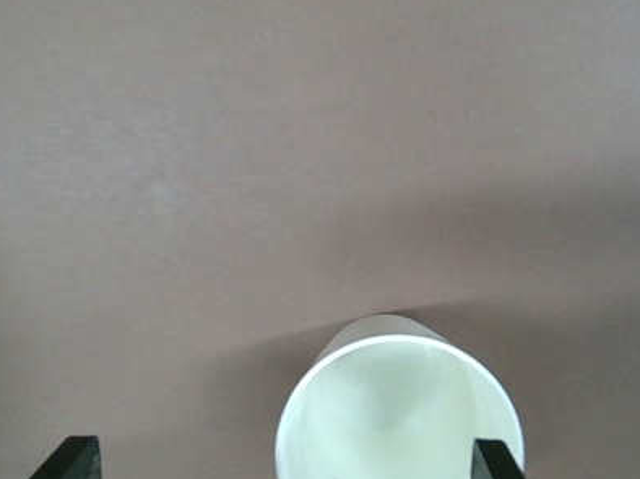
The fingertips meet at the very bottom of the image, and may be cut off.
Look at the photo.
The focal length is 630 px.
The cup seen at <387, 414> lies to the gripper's right.
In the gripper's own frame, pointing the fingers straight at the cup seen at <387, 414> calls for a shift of 3.7 cm to the right and 2.5 cm down.
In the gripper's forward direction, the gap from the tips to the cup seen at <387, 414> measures 10.5 cm.
